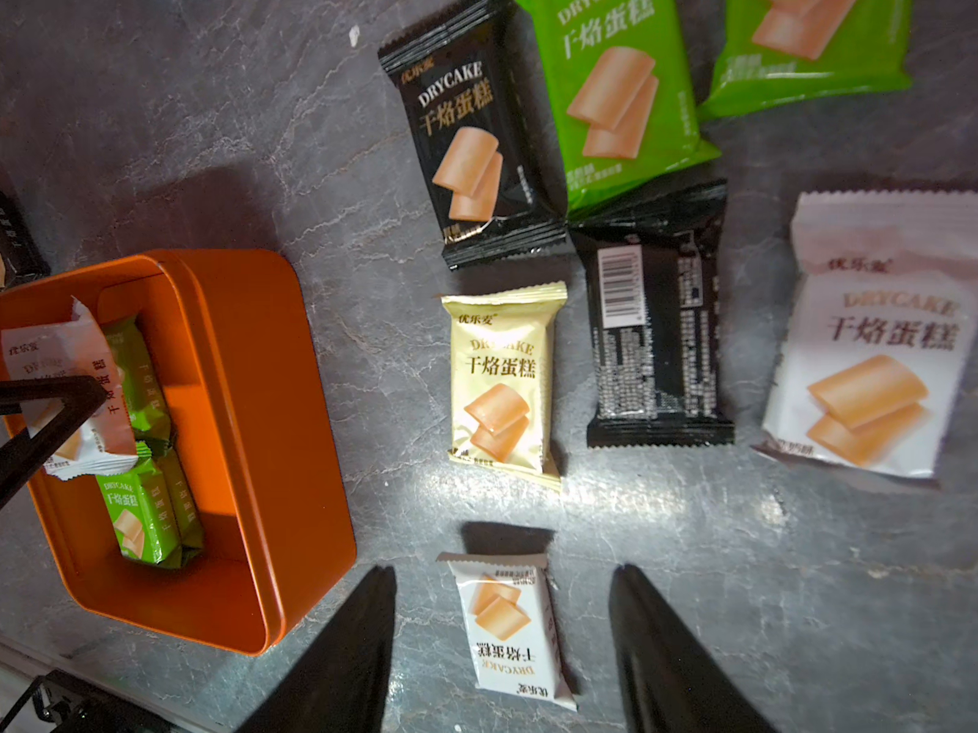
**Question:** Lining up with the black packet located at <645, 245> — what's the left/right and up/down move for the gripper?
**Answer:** right: 2.0 in, up: 2.2 in

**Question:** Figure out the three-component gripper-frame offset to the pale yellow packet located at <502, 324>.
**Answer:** right: 0.0 in, up: 1.0 in, forward: 3.7 in

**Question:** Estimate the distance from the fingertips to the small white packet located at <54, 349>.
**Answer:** 10.5 in

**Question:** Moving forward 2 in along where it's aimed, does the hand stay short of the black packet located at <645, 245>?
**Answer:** yes

